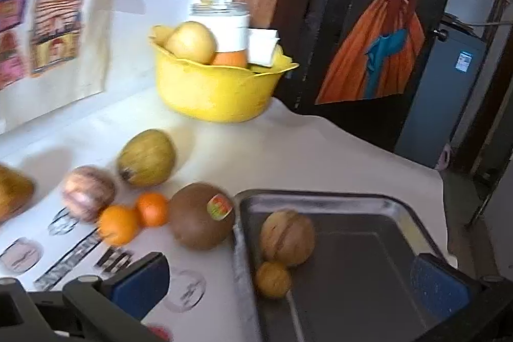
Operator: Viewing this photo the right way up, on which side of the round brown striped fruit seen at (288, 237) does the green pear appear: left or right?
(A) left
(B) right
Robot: (A) left
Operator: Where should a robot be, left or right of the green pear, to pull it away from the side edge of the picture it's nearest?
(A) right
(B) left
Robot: (A) right
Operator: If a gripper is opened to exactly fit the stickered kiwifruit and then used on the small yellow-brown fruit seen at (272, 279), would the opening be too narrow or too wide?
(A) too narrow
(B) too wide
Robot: (B) too wide
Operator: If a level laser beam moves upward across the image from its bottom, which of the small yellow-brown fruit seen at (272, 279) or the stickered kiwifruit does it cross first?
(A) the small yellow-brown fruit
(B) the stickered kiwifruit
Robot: (A) the small yellow-brown fruit
